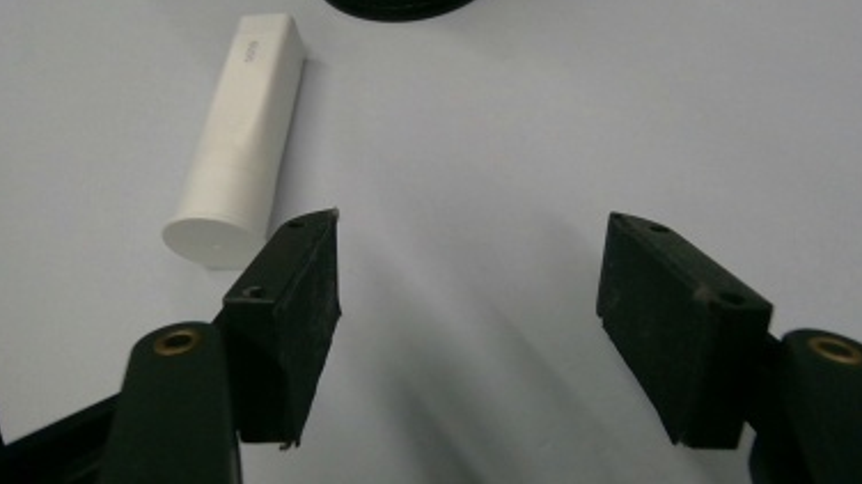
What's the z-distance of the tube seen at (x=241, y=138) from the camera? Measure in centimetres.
It's about 14.1 cm away.
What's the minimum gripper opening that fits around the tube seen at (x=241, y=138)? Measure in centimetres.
Best guess: 2.3 cm.
